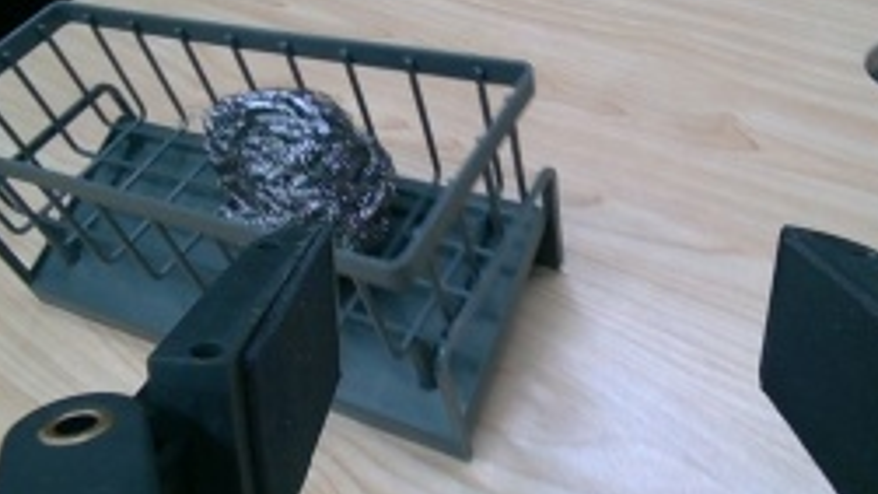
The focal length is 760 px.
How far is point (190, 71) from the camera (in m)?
0.467
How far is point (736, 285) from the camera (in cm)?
30.2
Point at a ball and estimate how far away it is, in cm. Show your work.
Position in the image: (295, 162)
Opposite edges: (204, 138), (395, 182)
Span in the image = sqrt((395 - 204)**2 + (182 - 138)**2) = 196 px
True span ~ 6.4 cm
Depth = focal length * true span / span in the image = 760 * 6.4 / 196 = 24.8 cm
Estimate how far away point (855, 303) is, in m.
0.082
